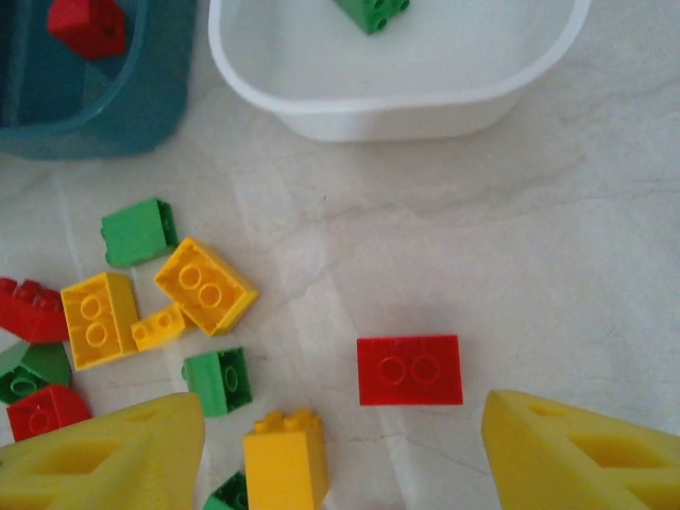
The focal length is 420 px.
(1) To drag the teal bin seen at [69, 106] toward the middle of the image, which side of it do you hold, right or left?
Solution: right
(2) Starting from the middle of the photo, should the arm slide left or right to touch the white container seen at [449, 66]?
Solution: right
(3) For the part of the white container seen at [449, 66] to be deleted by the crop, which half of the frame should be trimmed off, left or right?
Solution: right
